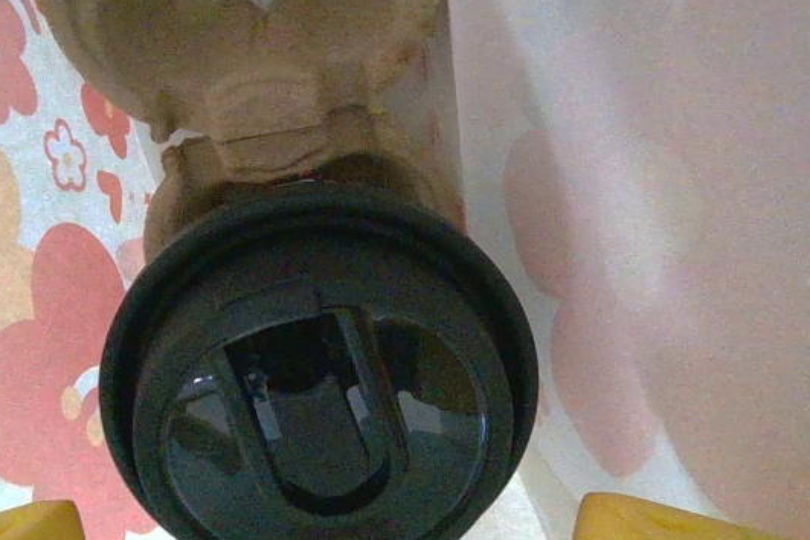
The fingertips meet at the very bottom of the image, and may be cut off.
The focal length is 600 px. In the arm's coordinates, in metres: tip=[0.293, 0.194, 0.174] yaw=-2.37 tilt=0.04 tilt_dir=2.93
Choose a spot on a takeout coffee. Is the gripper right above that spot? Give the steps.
Takeout coffee: at (318, 408)
Spot straight below the gripper: (326, 451)
Offset right in the picture: about -0.002 m
Offset up in the picture: about 0.010 m
Picture right, in the arm's axes = (cos(yaw), sin(yaw)) = (cos(-2.37), sin(-2.37)) = (-0.717, -0.697)
Picture up, in the arm's axes = (-sin(yaw), cos(yaw)) = (0.697, -0.717)
Move = offset right * picture right + offset up * picture up = -0.002 * (-0.717, -0.697) + 0.010 * (0.697, -0.717) = (0.008, -0.006) m
New position = tip + move = (0.293, 0.194) + (0.008, -0.006) = (0.301, 0.188) m
Distance to move = sqrt(0.008^2 + (-0.006)^2) = 0.010 m
Lined up (within 0.02 m)? 0.010 < 0.02, so yes
